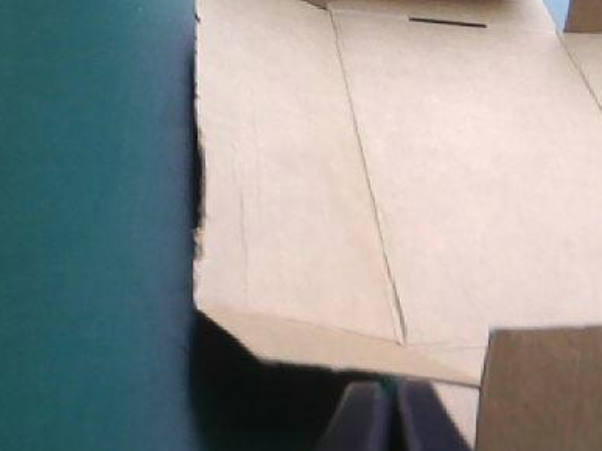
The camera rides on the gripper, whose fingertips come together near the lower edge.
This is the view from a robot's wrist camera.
Give me the fingertip distance to the cut brown cardboard box seen at 439,171. 33.0 cm
